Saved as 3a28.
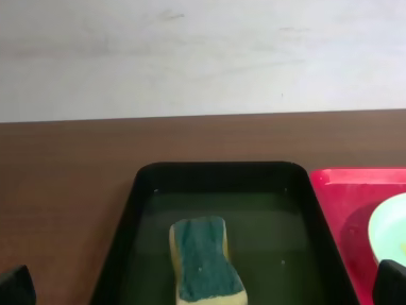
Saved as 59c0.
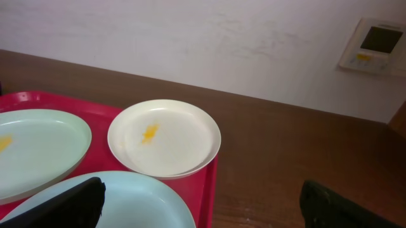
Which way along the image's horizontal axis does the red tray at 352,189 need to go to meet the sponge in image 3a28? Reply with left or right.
left

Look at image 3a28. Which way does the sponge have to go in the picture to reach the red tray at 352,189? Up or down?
up

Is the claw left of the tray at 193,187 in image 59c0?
nope

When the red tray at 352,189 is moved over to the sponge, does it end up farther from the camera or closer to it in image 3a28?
closer

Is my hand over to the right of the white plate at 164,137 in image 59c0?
yep

